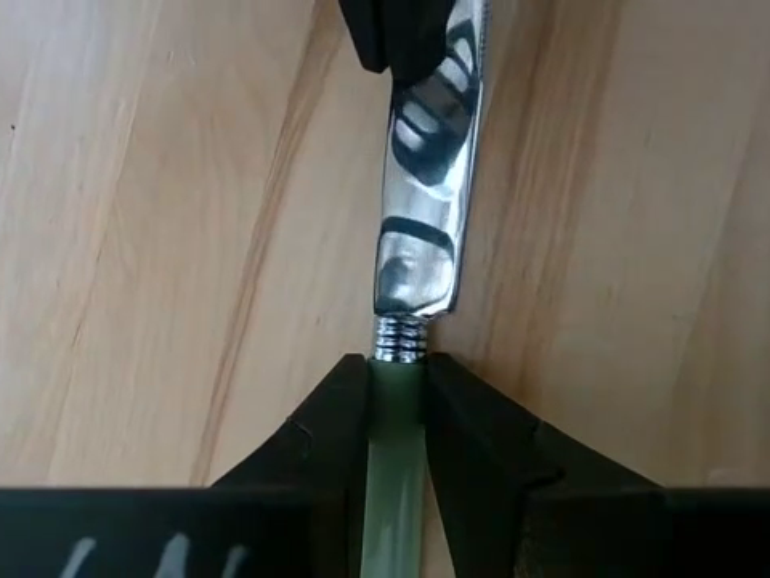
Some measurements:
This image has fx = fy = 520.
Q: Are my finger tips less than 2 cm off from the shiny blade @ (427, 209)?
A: No
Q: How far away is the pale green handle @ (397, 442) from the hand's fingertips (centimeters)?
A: Approximately 1.6 cm.
